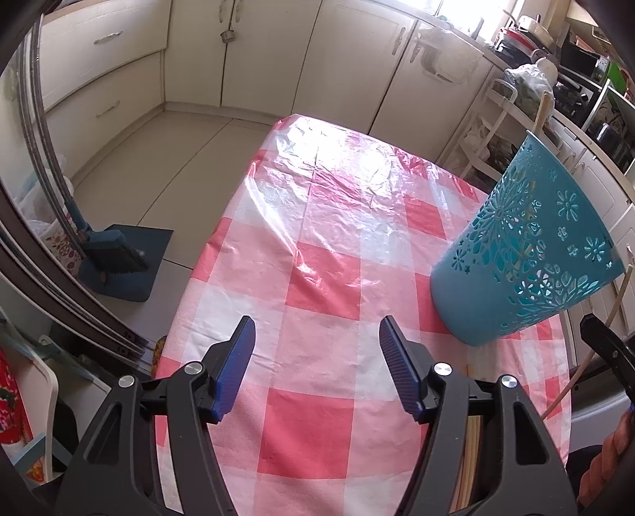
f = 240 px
Q: Who is nearer to the camera, the surface at <383, 411> or the surface at <503, 151>?
A: surface at <383, 411>
Q: Taking 500 millimeters as the threshold, is the surface at <339, 253> beyond it from the camera?
A: no
Q: Between the surface at <501, 175> and the surface at <221, 120>, what's closest to the camera?
A: surface at <501, 175>
Q: The surface at <431, 257> is how far from the camera in millimetres? Number only.
A: 230
Q: How far from the camera would you say the surface at <472, 345> is in millimetres? Number only.
A: 182
